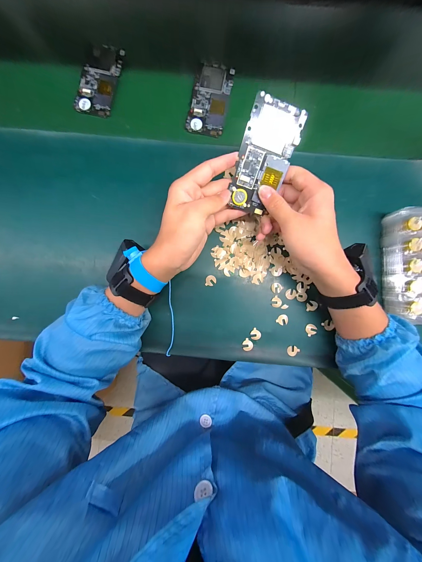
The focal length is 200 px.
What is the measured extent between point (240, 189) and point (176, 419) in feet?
1.128

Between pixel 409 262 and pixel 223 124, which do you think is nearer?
pixel 409 262

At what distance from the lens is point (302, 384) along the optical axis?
18.92 inches

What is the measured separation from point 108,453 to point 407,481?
31.3cm

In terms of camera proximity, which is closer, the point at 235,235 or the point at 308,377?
the point at 235,235

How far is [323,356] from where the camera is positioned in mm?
326

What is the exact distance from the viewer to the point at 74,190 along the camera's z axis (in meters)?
0.334

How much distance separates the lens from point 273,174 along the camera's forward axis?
0.260 metres

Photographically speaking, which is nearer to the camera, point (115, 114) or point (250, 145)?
point (250, 145)

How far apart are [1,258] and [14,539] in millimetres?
371

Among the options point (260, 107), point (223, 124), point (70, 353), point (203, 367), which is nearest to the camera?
point (260, 107)

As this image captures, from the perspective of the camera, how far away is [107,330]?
0.821ft

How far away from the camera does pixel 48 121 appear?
40.2 cm

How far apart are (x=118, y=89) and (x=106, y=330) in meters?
0.408

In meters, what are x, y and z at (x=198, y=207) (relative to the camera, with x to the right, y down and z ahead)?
(-0.014, -0.084, 0.225)

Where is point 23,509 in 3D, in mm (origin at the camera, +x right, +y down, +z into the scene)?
(-153, 186, 161)

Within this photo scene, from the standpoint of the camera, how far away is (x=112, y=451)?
21.9 centimetres

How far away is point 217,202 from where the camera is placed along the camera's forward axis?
0.791 feet

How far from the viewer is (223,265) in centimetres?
33.2

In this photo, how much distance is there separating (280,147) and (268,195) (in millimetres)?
59

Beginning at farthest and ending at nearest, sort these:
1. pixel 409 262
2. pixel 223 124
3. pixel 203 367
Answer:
1. pixel 203 367
2. pixel 223 124
3. pixel 409 262

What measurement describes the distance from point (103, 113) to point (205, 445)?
1.781ft

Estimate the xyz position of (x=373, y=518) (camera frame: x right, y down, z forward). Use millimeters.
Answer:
(149, 218, 181)
